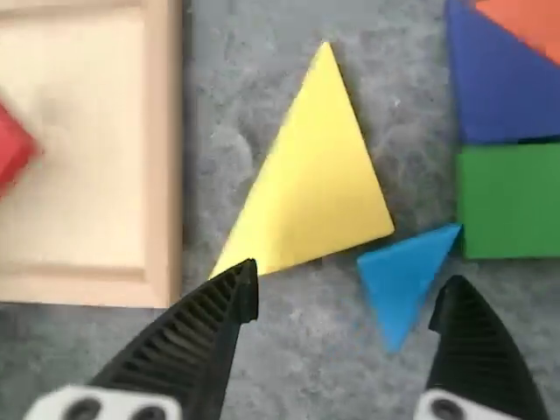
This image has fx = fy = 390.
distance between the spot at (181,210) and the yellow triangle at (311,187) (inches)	2
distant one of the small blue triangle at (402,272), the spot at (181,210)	spot at (181,210)
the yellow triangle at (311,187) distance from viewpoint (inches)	5
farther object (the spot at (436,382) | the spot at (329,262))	spot at (329,262)
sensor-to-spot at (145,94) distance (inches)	6
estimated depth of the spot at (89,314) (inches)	6
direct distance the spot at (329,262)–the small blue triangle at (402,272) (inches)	1
